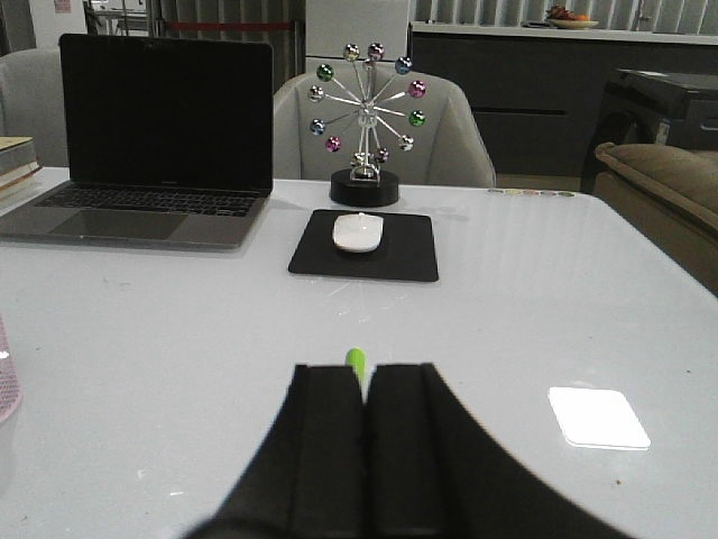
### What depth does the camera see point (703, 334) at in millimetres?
507 mm

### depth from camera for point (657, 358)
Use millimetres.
466 mm

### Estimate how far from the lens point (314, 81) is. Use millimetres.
1060 mm

